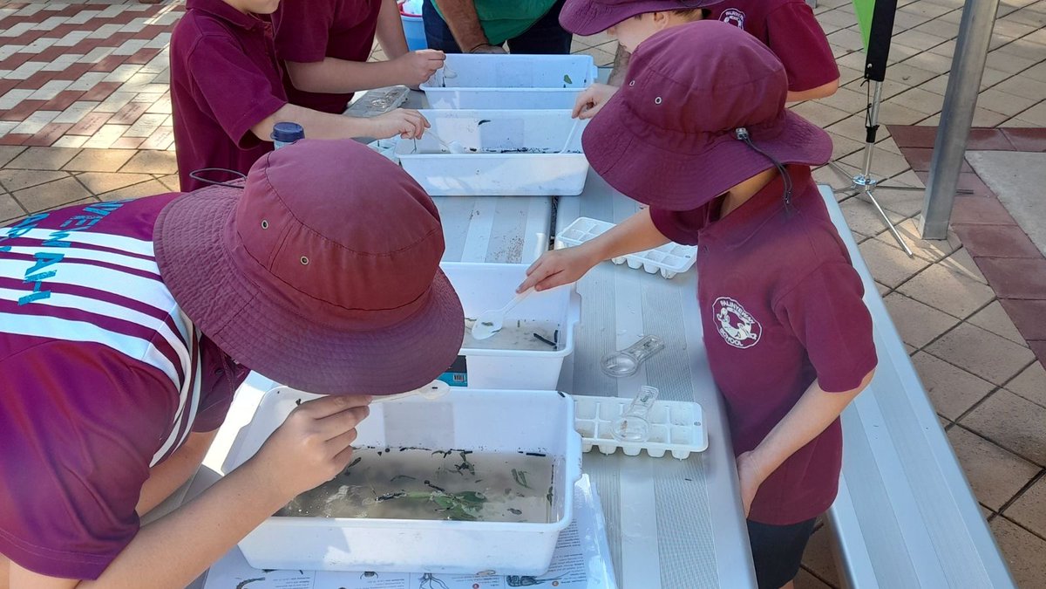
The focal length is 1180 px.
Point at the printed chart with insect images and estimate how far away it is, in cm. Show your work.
Pixel: (561, 573)
Edges: (204, 585), (608, 548)
Span in the image = √((608 − 204)² + (585 − 548)²) = 406 px
Real span ≈ 45.5 cm
Distance from the camera = focal length × real span ÷ span in the image = 1180 × 45.5 ÷ 406 = 132.2 cm
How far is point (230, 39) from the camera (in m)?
1.861
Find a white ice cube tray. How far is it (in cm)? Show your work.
Pixel: (661, 418)
Edges: (574, 420), (707, 433)
Span in the image = √((707 − 574)² + (433 − 420)²) = 134 px
Real span ≈ 16.9 cm
Distance from the camera = focal length × real span ÷ span in the image = 1180 × 16.9 ÷ 134 = 148.8 cm
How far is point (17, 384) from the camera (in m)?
1.066
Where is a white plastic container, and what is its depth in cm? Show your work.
Pixel: (417, 535)
Edges: (241, 541), (580, 459)
Span in the image = √((580 − 241)² + (541 − 459)²) = 349 px
Real span ≈ 38.8 cm
Distance from the camera = focal length × real span ÷ span in the image = 1180 × 38.8 ÷ 349 = 131.2 cm
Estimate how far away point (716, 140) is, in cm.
134.2
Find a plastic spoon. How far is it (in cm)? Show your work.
Pixel: (424, 392)
Edges: (370, 401), (449, 386)
Span in the image = √((449 − 370)² + (401 − 386)²) = 80 px
Real span ≈ 9.5 cm
Distance from the camera = focal length × real span ÷ span in the image = 1180 × 9.5 ÷ 80 = 140.1 cm
